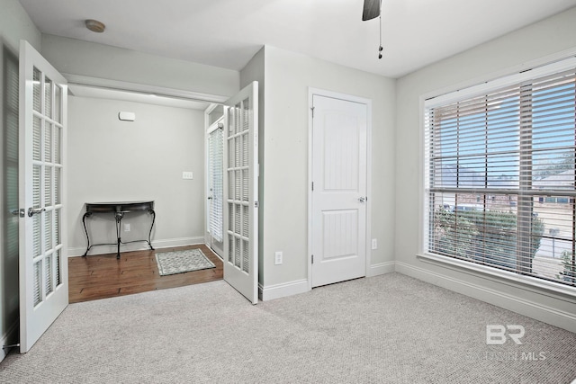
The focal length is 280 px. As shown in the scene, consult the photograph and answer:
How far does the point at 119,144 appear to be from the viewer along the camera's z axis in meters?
4.60

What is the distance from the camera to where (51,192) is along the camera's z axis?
2229 millimetres

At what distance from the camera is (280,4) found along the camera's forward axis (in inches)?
81.8

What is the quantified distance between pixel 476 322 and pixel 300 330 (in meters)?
1.42

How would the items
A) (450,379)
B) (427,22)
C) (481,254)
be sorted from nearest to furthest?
(450,379)
(427,22)
(481,254)

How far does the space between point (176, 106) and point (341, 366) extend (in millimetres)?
4693

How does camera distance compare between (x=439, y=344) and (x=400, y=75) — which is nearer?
(x=439, y=344)

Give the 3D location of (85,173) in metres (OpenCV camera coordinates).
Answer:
(-3.12, -0.29, 4.39)

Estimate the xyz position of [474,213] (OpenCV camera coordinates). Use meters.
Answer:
(1.86, 0.21, 2.83)

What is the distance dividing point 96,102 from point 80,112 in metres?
0.27

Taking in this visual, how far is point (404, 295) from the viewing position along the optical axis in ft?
9.34

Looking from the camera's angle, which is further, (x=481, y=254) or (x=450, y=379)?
(x=481, y=254)

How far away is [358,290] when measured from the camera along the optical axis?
2.97 metres

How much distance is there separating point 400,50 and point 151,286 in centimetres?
358

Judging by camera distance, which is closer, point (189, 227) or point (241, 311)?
point (241, 311)

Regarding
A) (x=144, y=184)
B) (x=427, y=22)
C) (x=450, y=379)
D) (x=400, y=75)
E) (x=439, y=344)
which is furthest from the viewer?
(x=144, y=184)

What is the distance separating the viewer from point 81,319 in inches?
91.3

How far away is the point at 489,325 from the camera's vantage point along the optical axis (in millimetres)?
2229

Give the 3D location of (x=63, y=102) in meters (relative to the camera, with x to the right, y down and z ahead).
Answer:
(-1.90, -0.76, 2.41)

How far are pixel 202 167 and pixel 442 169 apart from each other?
12.7 ft

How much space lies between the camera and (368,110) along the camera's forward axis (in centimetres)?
337

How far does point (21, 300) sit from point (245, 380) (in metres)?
1.50

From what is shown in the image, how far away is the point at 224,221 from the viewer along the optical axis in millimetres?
3229
